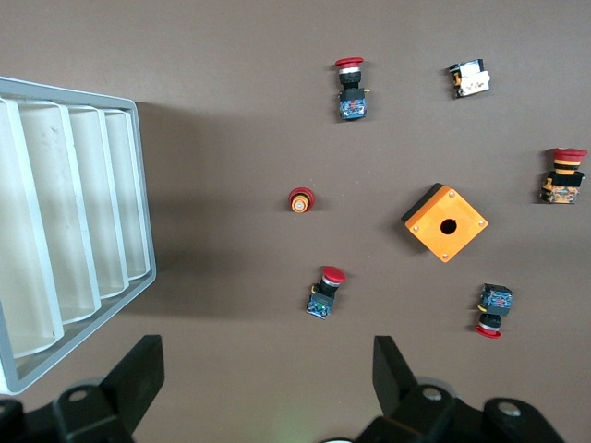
[INFO] distance from camera to the spot at <527, 180>: 20.2 inches
[INFO] closer one (the spot at <447, 416>, the spot at <457, 369>): The spot at <447, 416>
[INFO] viewer distance to the spot at <208, 313>: 24.0 inches
